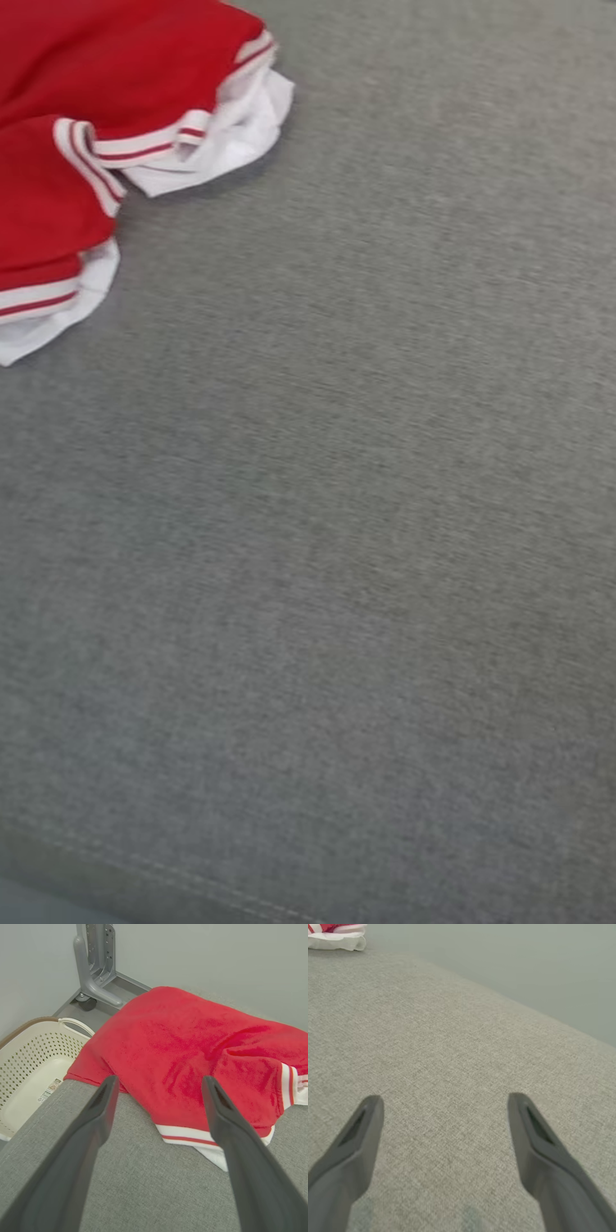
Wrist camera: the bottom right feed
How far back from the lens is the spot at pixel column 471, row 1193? Roughly 13.8 cm from the viewpoint.
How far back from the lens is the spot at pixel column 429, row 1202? Roughly 13.0 cm from the viewpoint.
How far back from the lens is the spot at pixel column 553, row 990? Roughly 59.7 cm from the viewpoint.
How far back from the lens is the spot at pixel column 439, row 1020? Roughly 25.5 cm from the viewpoint.
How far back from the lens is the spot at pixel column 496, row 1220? Roughly 13.1 cm from the viewpoint.
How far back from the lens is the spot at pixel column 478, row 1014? Roughly 28.3 cm from the viewpoint.
